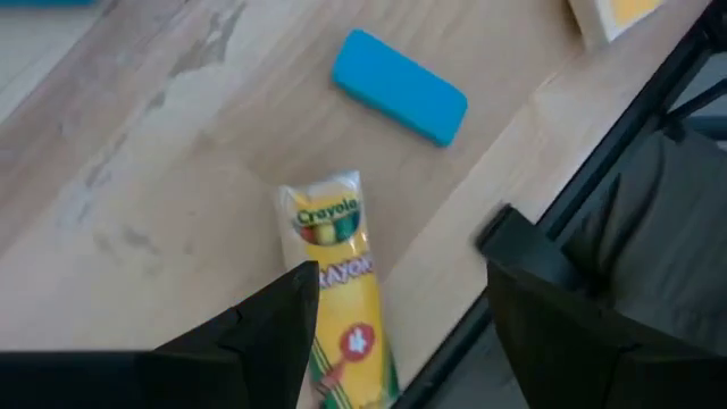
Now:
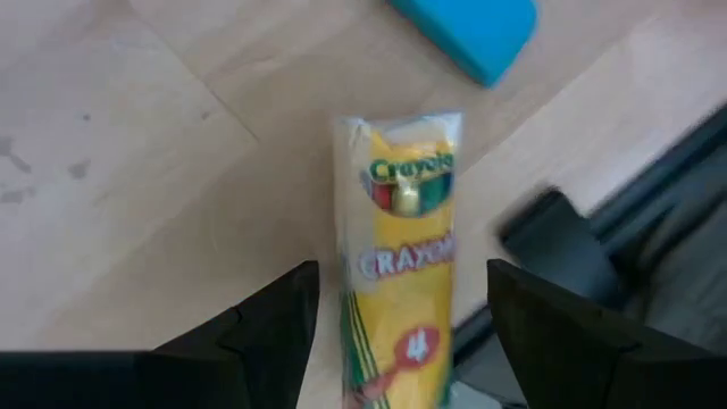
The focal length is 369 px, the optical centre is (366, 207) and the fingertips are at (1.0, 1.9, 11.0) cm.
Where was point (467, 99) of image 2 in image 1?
[433, 156]
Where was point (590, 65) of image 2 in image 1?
[512, 117]
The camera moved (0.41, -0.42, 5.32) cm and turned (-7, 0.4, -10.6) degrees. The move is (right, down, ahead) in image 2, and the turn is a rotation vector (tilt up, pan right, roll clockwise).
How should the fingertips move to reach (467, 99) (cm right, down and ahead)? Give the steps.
Match in image 1: (433, 156)
Lens distortion: small
With the camera's turn undone = (433, 156) rotated by (7, -0.4, 10.6) degrees = (444, 123)
Shift in y = 123 - 99 = 24 px
Pixels from centre = 123 - 207 = -84 px
Depth = (focal length * move down - pixels from centre * move ahead) / shift = (369 * (-0.42) - (-84) * 5.32) / 24 = (-154.98 - (-446.88)) / 24 = 291.9 / 24 = 12.2 cm
Right of the camera = (x - centre x) * depth / focal length = (467 - 366) * 12.2 / 369 = 3.3 cm
Down from the camera = (y - centre y) * depth / focal length = (99 - 207) * 12.2 / 369 = -3.6 cm
Offset = (right, down, depth) - fingertips = (3.3, -3.6, 12.2) - (1.0, 1.9, 11.0) = (2.3, -5.5, 1.2) cm
Between the fingers? no
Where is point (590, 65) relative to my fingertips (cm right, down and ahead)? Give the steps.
Match in image 1: (512, 117)
Lens distortion: small
With the camera's turn undone = (512, 117) rotated by (7, -0.4, 10.6) degrees = (533, 98)
Shift in x = 533 - 590 = -57 px
Pixels from centre = 533 - 366 = 167 px
Depth = (focal length * move right - pixels from centre * move ahead) / shift = (369 * 0.41 - 167 * 5.32) / (-57) = (151.29 - 888.44) / (-57) = -737.15 / (-57) = 12.9 cm
Right of the camera = (x - centre x) * depth / focal length = (590 - 366) * 12.9 / 369 = 7.8 cm
Down from the camera = (y - centre y) * depth / focal length = (65 - 207) * 12.9 / 369 = -5.0 cm
Offset = (right, down, depth) - fingertips = (7.8, -5.0, 12.9) - (1.0, 1.9, 11.0) = (6.8, -6.9, 1.9) cm
Between the fingers? no
